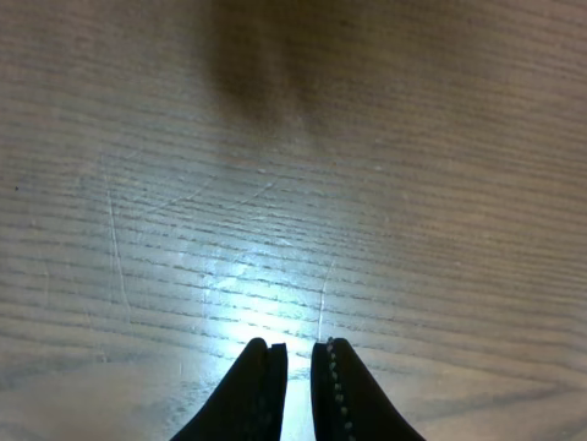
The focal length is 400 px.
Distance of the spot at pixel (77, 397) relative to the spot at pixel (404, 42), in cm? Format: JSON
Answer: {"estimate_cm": 20.3}
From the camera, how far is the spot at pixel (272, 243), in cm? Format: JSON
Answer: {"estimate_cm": 16.3}
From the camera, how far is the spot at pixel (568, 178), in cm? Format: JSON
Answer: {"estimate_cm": 16.4}
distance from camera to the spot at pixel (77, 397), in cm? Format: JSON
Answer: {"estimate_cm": 18.0}
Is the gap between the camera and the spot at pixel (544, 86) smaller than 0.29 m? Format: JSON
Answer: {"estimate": true}
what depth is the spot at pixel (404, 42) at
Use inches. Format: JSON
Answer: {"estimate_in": 5.6}
